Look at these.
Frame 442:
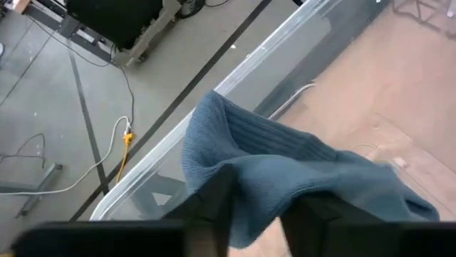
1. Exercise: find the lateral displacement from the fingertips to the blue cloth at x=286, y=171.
right: 1.0 cm
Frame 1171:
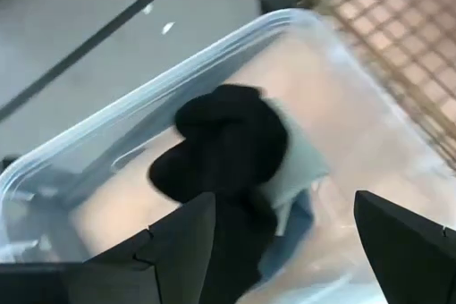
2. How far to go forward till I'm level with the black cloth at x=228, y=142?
approximately 8.9 cm
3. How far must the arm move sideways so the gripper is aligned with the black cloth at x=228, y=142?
left: 2.9 cm
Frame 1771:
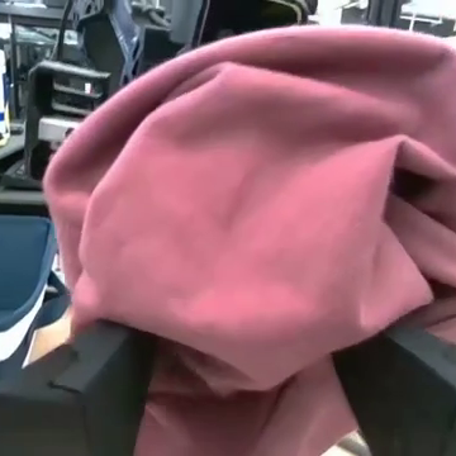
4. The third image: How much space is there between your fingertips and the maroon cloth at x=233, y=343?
approximately 3.6 cm
